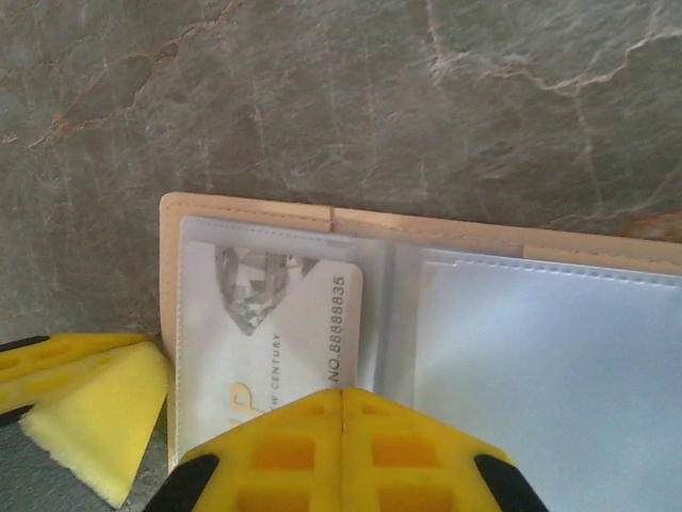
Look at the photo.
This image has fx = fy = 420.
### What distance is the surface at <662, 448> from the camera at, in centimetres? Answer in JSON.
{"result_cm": 6.8}

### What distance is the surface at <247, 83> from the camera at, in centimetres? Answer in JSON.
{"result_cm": 11.4}

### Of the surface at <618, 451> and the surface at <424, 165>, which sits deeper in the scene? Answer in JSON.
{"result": "surface at <424, 165>"}

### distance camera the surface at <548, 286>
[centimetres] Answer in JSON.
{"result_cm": 7.5}

